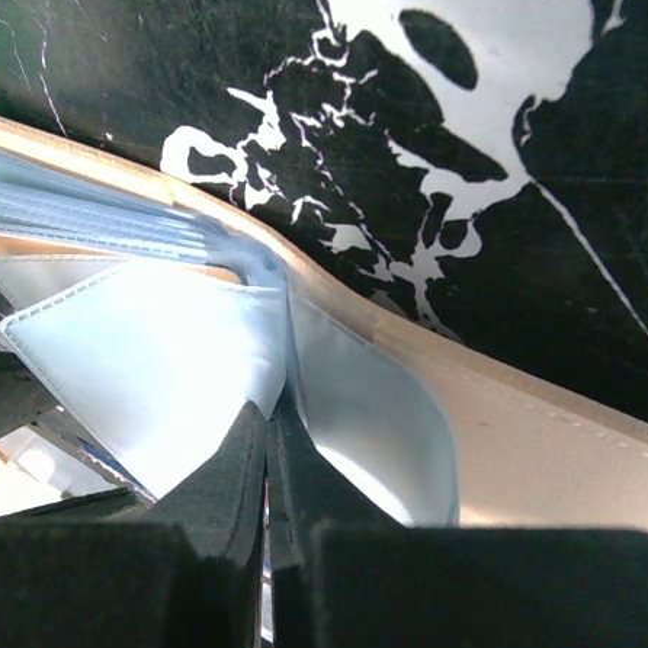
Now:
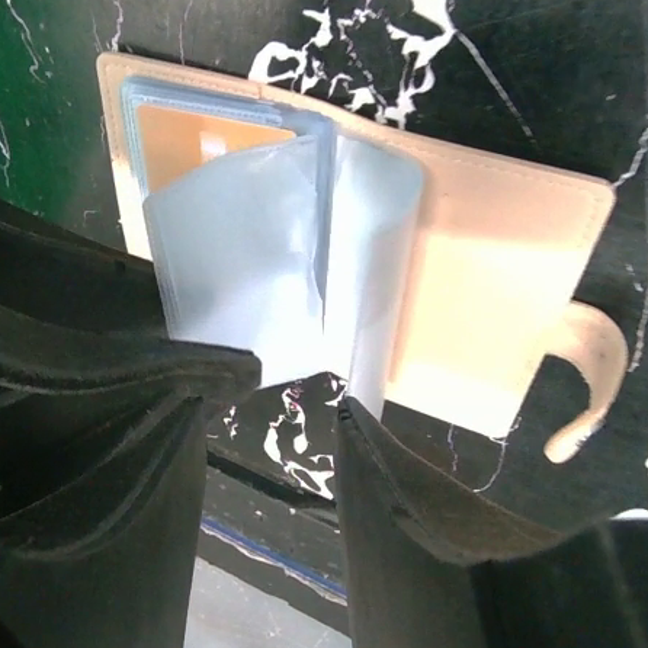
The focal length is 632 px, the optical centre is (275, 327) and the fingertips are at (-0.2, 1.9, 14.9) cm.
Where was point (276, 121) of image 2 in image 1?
[198, 256]
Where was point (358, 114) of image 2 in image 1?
[341, 261]
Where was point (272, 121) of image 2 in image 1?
[190, 256]
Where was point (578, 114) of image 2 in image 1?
out of view
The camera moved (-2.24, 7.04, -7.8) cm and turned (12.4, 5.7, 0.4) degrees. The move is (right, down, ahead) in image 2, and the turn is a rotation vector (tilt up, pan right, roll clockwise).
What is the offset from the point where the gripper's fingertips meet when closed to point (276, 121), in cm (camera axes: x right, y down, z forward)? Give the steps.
Same point in image 1: (198, 256)
Lens distortion: small
With the camera's turn undone = (198, 256) rotated by (-12.4, -5.7, -0.4) degrees = (133, 394)
Disparity in y = 394 − 121 = 273 px
Pixels from centre = 394 − 327 = 67 px
Depth = (focal length × move down − pixels from centre × move ahead) / disparity = (632 × 7.04 − 67 × (-7.8)) / 273 = (4449.28 − (-522.6)) / 273 = 4971.88 / 273 = 18.2 cm
Right of the camera = (x − centre x) × depth / focal length = (276 − 275) × 18.2 / 632 = 0.0 cm
Down from the camera = (y − centre y) × depth / focal length = (121 − 327) × 18.2 / 632 = -5.9 cm
Offset = (right, down, depth) − fingertips = (0.0, -5.9, 18.2) − (-0.2, 1.9, 14.9) = (0.2, -7.8, 3.3) cm
Is that point where the fingertips would close? no
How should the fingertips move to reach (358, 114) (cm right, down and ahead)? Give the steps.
Same point in image 1: (341, 261)
Lens distortion: small
With the camera's turn undone = (341, 261) rotated by (-12.4, -5.7, -0.4) degrees = (278, 398)
Disparity in y = 398 − 114 = 284 px
Pixels from centre = 398 − 327 = 71 px
Depth = (focal length × move down − pixels from centre × move ahead) / disparity = (632 × 7.04 − 71 × (-7.8)) / 284 = (4449.28 − (-553.8)) / 284 = 5003.08 / 284 = 17.6 cm
Right of the camera = (x − centre x) × depth / focal length = (358 − 275) × 17.6 / 632 = 2.3 cm
Down from the camera = (y − centre y) × depth / focal length = (114 − 327) × 17.6 / 632 = -5.9 cm
Offset = (right, down, depth) − fingertips = (2.3, -5.9, 17.6) − (-0.2, 1.9, 14.9) = (2.5, -7.8, 2.7) cm
Is that point where the fingertips would close? no
